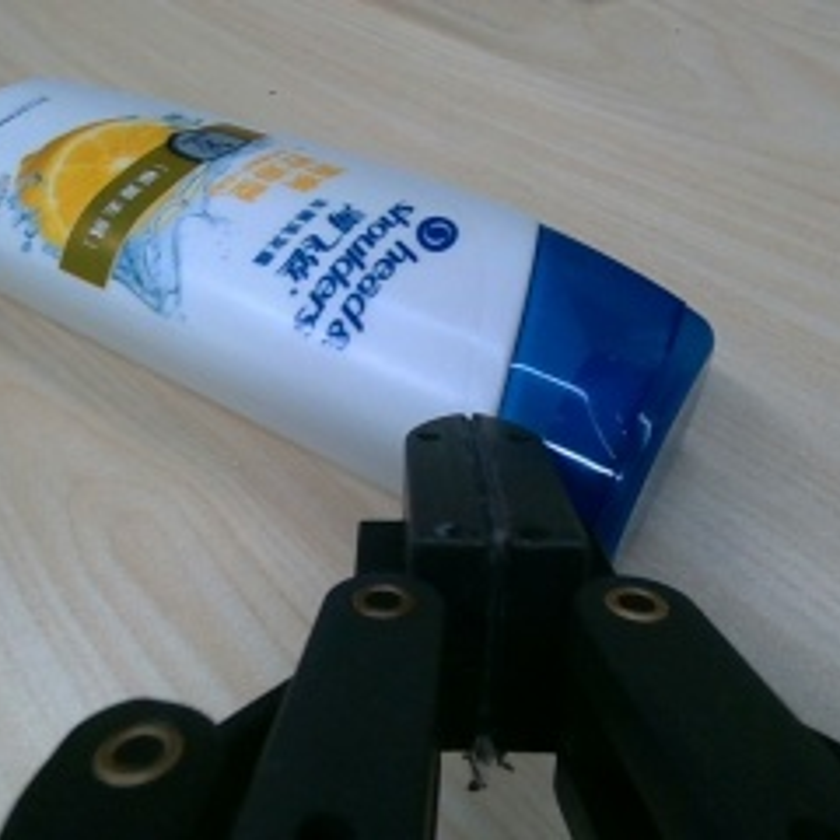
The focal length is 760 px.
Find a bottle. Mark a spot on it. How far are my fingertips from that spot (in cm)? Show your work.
Where the fingertips would meet: pixel (451, 464), depth ≈ 11.2 cm
Bottle: pixel (358, 302), depth ≈ 12.2 cm
Ahead = object depth − fingertip depth = 12.2 − 11.2 = 1.0 cm
Right of the fingertips ≈ -1.4 cm
Down from the fingertips ≈ -2.5 cm
Total distance = √(ahead² + right² + down²) = √(1.0² + (-1.4)² + (-2.5)²) = 3.0 cm
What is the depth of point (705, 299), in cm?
15.1
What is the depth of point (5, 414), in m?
0.167
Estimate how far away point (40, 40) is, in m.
0.248
